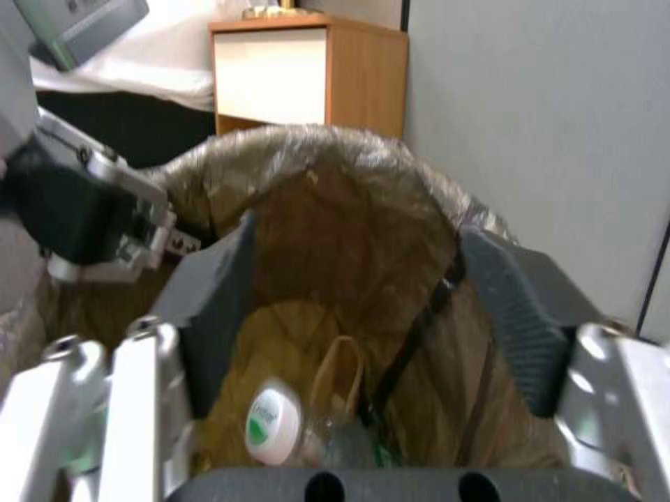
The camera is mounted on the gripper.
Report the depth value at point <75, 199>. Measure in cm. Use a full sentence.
Point <75, 199> lies at roughly 16.1 cm from the camera.
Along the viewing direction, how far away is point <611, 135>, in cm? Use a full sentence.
Along the camera's viewing axis, point <611, 135> is 63.3 cm out.
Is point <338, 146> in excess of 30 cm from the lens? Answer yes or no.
No
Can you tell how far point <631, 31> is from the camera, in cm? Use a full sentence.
The distance between the lens and point <631, 31> is 58.6 cm.
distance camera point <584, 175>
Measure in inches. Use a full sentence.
Looking through the camera, point <584, 175> is about 26.6 in away.
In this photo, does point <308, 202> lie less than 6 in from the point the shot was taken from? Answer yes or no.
No
